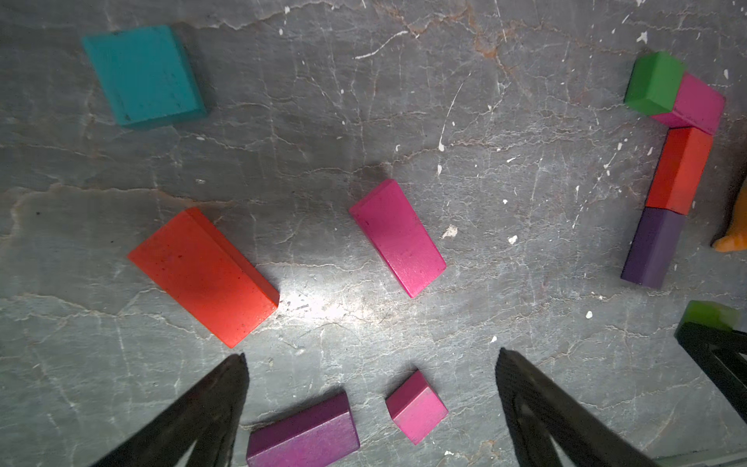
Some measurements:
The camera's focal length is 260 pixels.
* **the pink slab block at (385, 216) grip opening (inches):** 1.1
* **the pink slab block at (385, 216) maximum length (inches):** 2.4
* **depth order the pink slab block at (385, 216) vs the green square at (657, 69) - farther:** green square
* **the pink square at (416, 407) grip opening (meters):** 0.030
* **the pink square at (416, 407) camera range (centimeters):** 16.7
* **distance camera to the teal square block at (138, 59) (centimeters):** 10.0
